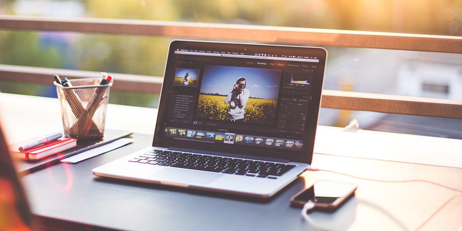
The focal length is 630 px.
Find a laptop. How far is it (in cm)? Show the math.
Pixel: (231, 119)
Opposite edges: (96, 175), (323, 71)
Size in pixels = sqrt((323 - 96)^2 + (175 - 71)^2) = 250 px
True size ≈ 42.6 cm
Distance = focal length * true size / size in pixels = 630 * 42.6 / 250 = 107.4 cm
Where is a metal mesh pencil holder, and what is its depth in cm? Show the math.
Pixel: (83, 107)
Opposite edges: (83, 138), (84, 78)
Size in pixels = sqrt((84 - 83)^2 + (138 - 78)^2) = 60 px
True size ≈ 11.1 cm
Distance = focal length * true size / size in pixels = 630 * 11.1 / 60 = 116.5 cm
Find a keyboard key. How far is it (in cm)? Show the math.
Pixel: (196, 168)
Opposite edges: (170, 165), (221, 170)
Size in pixels = sqrt((221 - 170)^2 + (170 - 165)^2) = 51 px
True size ≈ 8.0 cm
Distance = focal length * true size / size in pixels = 630 * 8.0 / 51 = 98.8 cm
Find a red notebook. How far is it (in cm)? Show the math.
Pixel: (42, 148)
Opposite edges: (11, 154), (76, 143)
Size in pixels = sqrt((76 - 11)^2 + (154 - 143)^2) = 66 px
True size ≈ 11.1 cm
Distance = focal length * true size / size in pixels = 630 * 11.1 / 66 = 106.0 cm
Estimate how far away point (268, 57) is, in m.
1.103
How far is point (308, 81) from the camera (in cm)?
107.0
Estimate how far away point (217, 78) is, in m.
1.118
